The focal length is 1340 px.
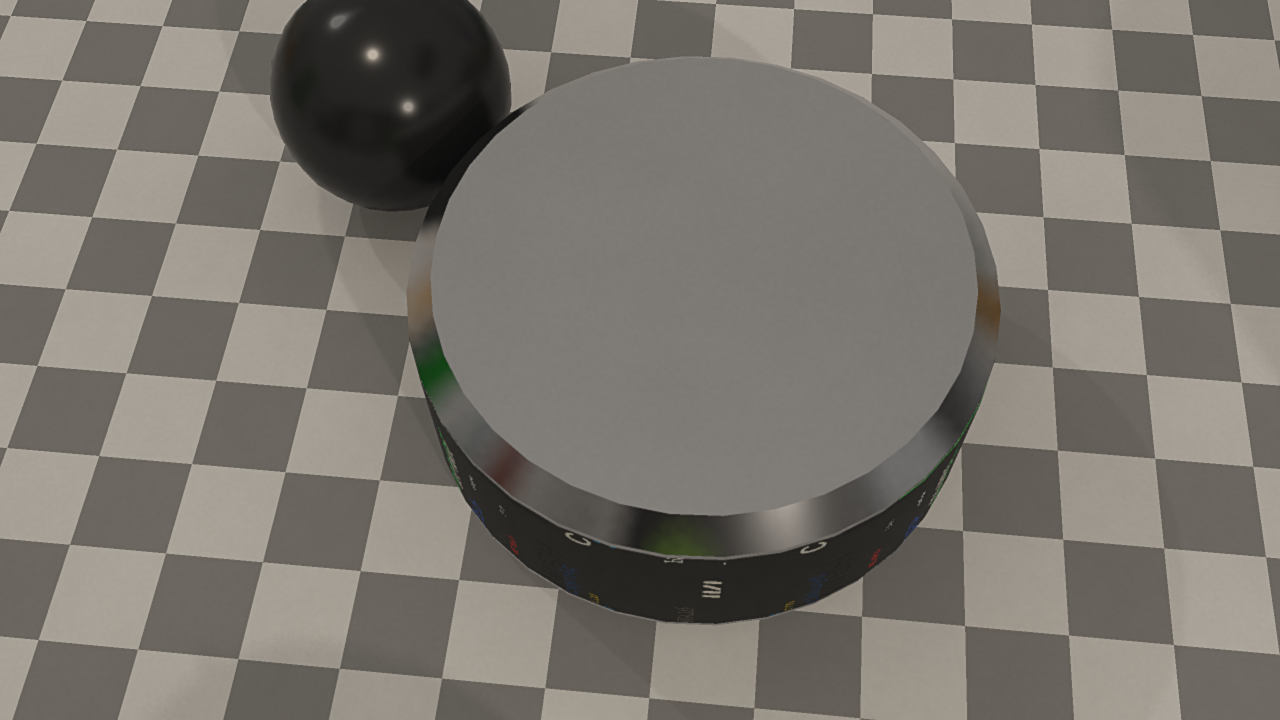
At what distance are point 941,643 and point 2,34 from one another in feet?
0.680

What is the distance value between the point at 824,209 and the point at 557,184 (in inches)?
1.54

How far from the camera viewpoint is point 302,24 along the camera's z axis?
0.694 feet

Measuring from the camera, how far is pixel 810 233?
7.57 inches

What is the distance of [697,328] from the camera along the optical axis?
0.185m

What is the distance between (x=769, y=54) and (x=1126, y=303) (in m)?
0.080

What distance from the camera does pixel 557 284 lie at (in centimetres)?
18.8

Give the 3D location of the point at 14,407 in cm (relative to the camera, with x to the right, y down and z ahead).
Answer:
(-10.2, 0.8, 21.9)

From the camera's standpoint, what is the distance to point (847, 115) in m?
0.203

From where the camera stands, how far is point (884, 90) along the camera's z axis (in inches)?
9.87

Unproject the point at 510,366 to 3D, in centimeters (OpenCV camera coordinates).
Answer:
(-1.8, 0.1, 18.2)

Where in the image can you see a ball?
(386,95)

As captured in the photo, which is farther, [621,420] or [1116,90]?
[1116,90]

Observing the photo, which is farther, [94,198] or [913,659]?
[94,198]

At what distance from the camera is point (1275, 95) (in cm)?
24.9

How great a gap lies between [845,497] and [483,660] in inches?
2.41

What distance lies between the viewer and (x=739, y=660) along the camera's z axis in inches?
7.76

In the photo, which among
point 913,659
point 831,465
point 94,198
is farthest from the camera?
point 94,198
